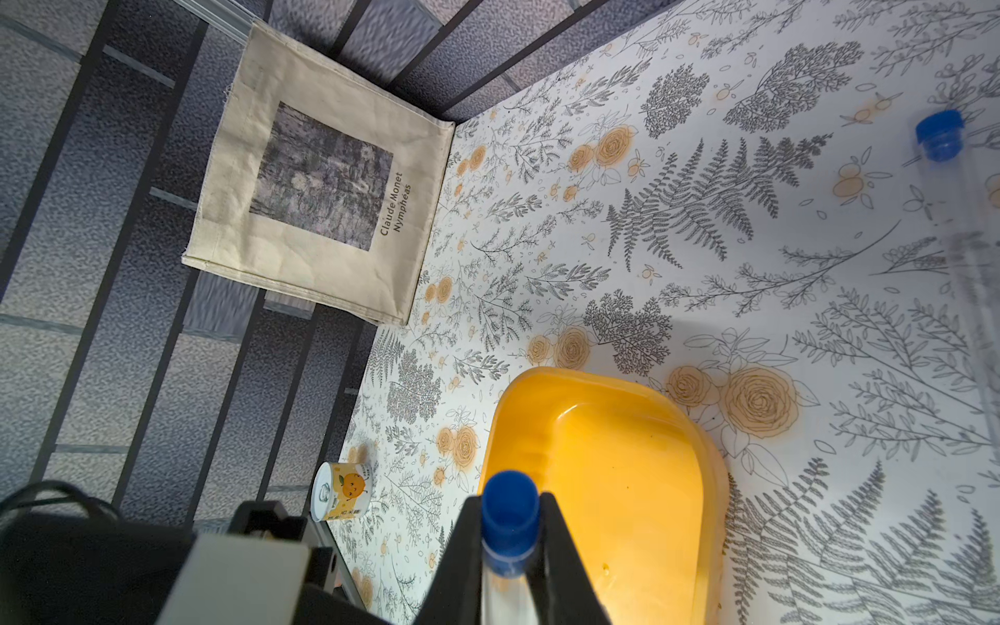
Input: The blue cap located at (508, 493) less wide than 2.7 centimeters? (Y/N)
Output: Y
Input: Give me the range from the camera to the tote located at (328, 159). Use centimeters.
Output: 54.0
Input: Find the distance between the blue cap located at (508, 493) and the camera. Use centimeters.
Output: 8.2
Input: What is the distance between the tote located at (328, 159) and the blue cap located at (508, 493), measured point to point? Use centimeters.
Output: 59.5
